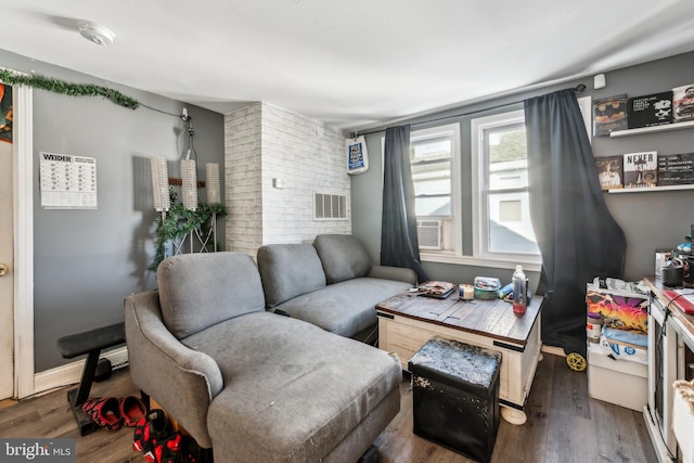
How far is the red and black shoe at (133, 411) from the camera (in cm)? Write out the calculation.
Opposite edges: (133, 395), (133, 427)
Physical size across the view: about 19.9 cm
Size in pixels = 427 - 395 = 32 px
Focal length: about 270 px
Distance = focal length * physical size / size in pixels = 270 * 19.9 / 32 = 167.9 cm
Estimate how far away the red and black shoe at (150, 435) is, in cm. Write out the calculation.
Opposite edges: (153, 408), (153, 462)
Physical size across the view: about 27.5 cm
Size in pixels = 462 - 408 = 54 px
Distance = focal length * physical size / size in pixels = 270 * 27.5 / 54 = 137.5 cm
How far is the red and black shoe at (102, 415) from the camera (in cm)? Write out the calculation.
Opposite edges: (82, 410), (120, 410)
Physical size across the view: about 22.6 cm
Size in pixels = 120 - 82 = 38 px
Distance = focal length * physical size / size in pixels = 270 * 22.6 / 38 = 160.6 cm
